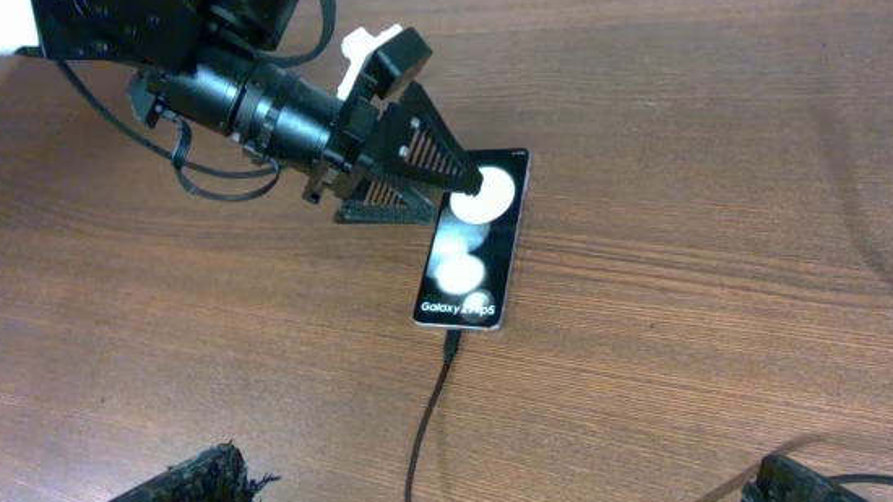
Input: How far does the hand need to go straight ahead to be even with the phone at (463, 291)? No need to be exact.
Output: Looks like 0.30 m.
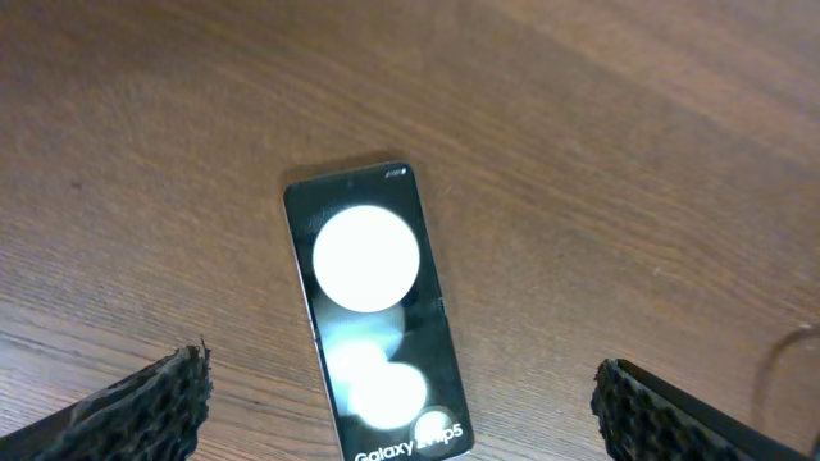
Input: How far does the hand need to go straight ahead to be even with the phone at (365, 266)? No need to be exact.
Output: Looks like 0.12 m.
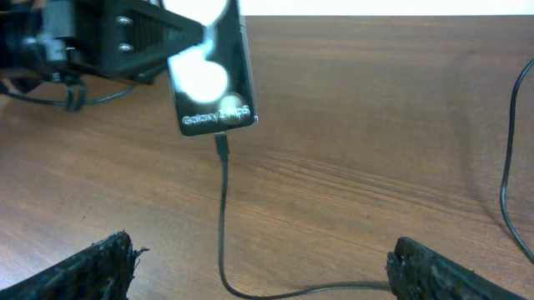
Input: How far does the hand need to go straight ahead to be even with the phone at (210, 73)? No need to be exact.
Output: Looks like 0.16 m.
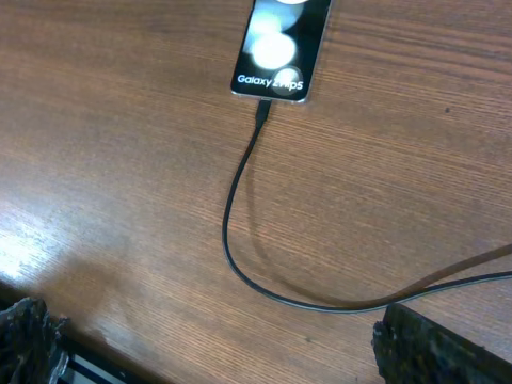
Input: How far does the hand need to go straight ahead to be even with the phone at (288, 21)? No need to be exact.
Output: Looks like 0.27 m.
